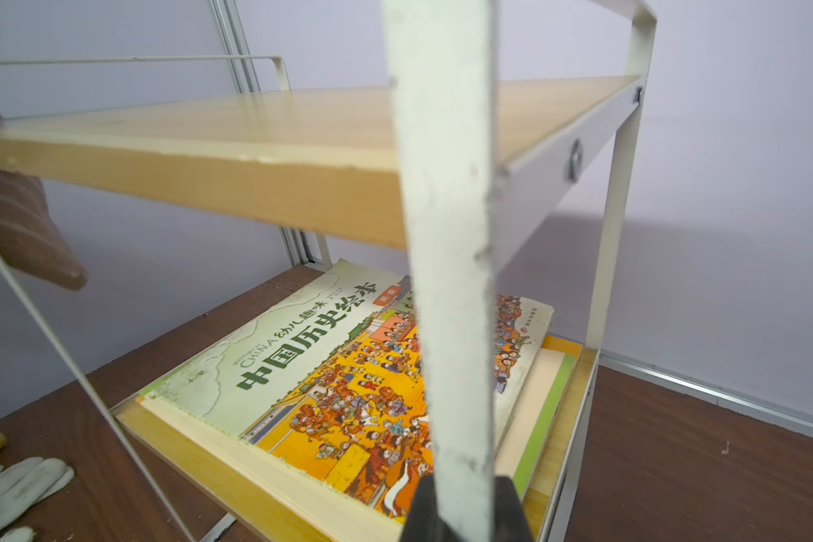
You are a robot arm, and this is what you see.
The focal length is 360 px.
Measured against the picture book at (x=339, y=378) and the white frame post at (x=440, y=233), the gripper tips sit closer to the white frame post.
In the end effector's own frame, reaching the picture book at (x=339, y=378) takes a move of 0.074 m left, 0.088 m down and 0.136 m forward.
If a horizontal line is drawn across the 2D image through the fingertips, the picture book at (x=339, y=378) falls above it.
